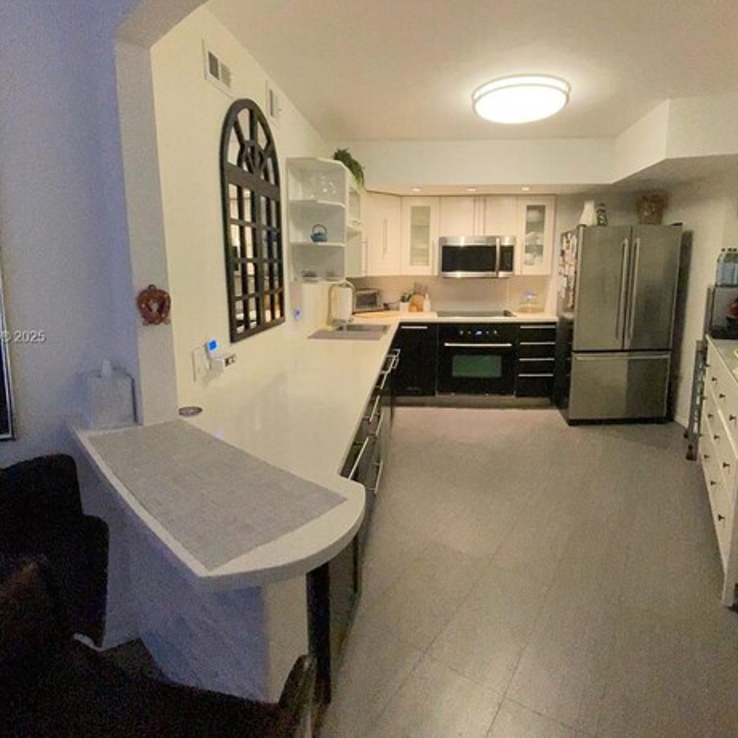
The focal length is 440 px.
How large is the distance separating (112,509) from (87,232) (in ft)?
3.37

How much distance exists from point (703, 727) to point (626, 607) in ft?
1.70

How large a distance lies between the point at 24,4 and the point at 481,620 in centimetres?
276

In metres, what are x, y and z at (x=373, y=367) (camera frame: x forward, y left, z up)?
(2.59, -0.02, 0.02)

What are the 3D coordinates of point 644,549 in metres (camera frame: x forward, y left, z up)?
(2.44, -1.42, -0.92)

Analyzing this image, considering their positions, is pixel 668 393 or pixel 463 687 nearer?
pixel 463 687

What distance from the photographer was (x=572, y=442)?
12.5 feet

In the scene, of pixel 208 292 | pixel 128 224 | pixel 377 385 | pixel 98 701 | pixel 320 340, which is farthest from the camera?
pixel 320 340

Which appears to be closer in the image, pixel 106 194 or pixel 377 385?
pixel 106 194

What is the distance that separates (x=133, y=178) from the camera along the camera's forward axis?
1396mm

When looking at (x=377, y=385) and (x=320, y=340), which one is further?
(x=320, y=340)

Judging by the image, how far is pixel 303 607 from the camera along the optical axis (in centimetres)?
125

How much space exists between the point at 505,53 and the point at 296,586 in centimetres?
254

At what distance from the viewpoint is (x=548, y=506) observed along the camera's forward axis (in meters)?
2.84

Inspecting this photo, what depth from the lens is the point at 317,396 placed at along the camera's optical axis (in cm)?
204

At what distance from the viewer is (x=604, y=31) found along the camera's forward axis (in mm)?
1966

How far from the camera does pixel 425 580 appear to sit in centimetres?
217

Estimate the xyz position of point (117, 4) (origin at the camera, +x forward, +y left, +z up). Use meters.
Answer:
(1.20, 0.74, 1.08)

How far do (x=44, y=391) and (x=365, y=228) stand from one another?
352 centimetres

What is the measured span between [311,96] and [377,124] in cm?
75

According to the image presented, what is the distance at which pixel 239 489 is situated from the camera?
119cm

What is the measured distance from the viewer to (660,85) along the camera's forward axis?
8.67 ft

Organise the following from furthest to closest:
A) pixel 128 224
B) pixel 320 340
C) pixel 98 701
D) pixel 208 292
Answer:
pixel 320 340 > pixel 208 292 > pixel 128 224 > pixel 98 701
